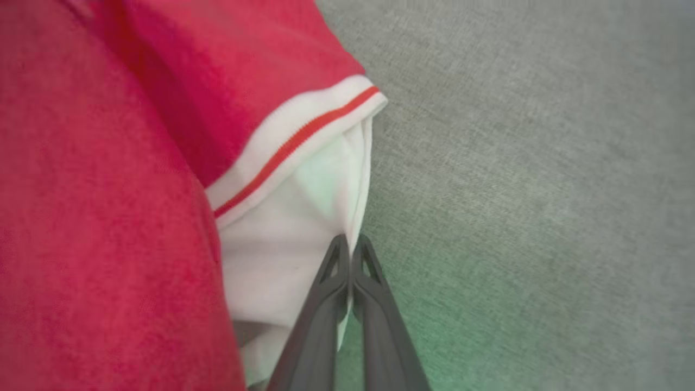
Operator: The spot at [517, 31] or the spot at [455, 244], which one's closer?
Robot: spot at [455, 244]
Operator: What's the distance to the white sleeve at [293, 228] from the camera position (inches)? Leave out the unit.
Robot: 3.7
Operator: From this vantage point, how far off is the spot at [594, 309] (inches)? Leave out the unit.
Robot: 4.0
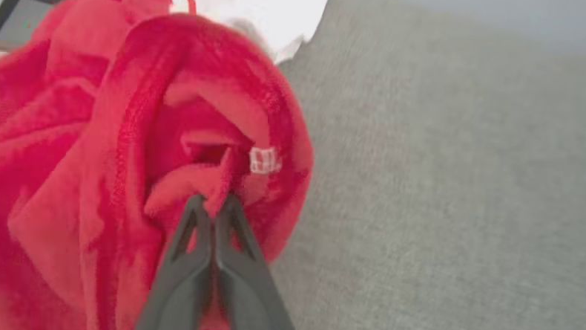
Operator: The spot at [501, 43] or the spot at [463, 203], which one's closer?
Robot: spot at [463, 203]
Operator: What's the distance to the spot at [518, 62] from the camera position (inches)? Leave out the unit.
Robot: 9.9
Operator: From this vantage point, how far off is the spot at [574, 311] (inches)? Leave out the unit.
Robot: 7.8
